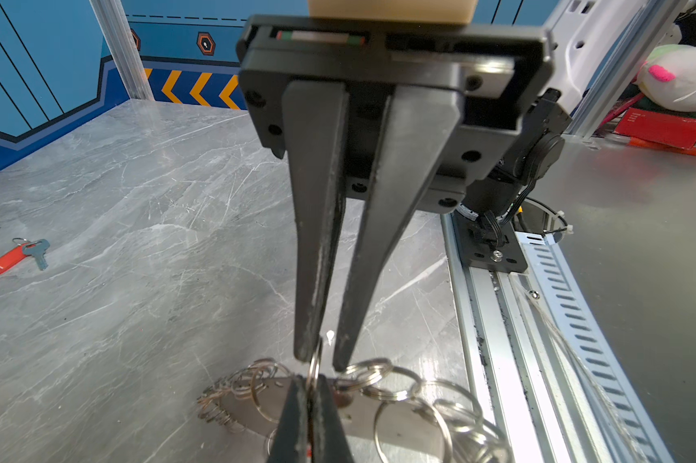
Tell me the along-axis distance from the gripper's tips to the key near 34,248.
~9.1 inches.
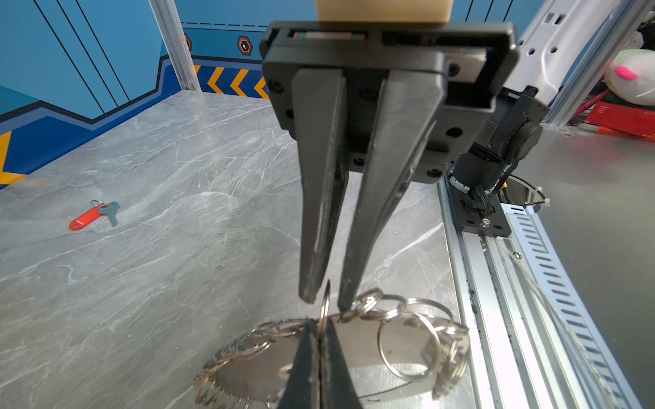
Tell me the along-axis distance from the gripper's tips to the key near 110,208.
~9.8 inches.
